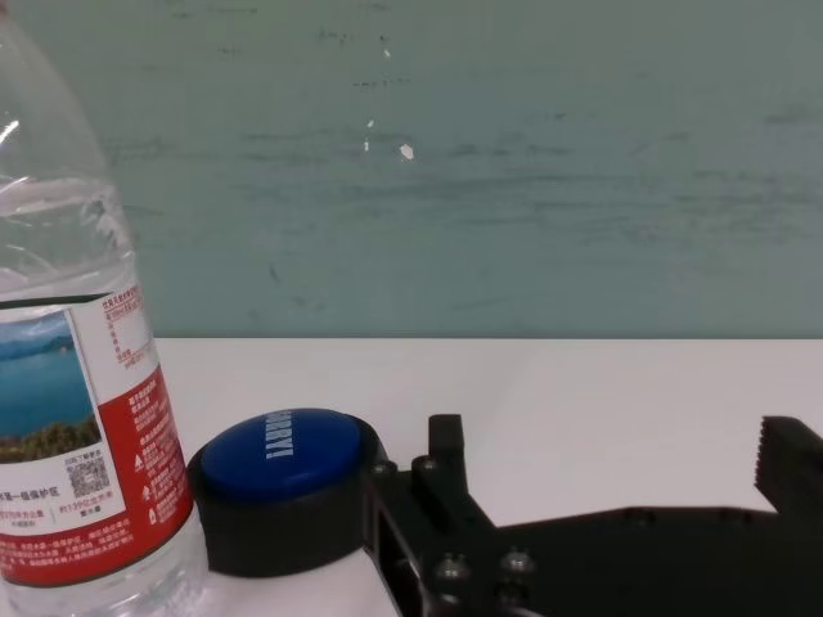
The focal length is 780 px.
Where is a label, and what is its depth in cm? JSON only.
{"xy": [95, 494], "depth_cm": 23.2}
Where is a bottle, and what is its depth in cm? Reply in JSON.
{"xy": [100, 534], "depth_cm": 23.5}
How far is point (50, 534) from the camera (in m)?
0.230
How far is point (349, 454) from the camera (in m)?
0.298
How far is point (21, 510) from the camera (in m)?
0.228
